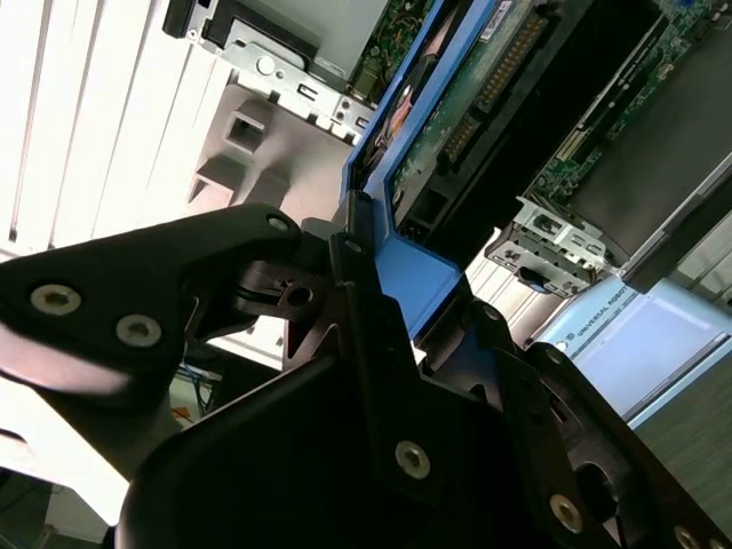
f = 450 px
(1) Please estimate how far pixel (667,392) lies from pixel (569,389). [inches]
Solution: Roughly 23.4 in.
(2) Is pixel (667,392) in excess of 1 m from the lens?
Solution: No.
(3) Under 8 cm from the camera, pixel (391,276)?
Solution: No.
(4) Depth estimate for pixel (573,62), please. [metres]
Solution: Roughly 0.112 m.
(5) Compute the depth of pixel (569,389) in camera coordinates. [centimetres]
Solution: Roughly 11.2 cm.
